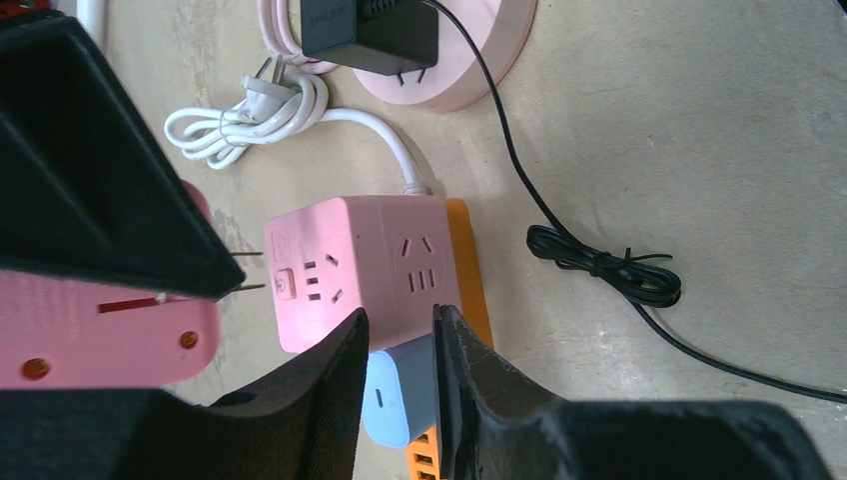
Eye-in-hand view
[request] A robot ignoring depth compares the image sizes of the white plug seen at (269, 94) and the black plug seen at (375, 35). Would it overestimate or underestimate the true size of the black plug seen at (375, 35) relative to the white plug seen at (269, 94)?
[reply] overestimate
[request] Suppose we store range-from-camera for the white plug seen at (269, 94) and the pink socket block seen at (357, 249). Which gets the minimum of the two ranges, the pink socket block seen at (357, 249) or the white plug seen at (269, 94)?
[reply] the pink socket block
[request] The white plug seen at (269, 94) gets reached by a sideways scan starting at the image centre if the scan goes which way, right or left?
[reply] left
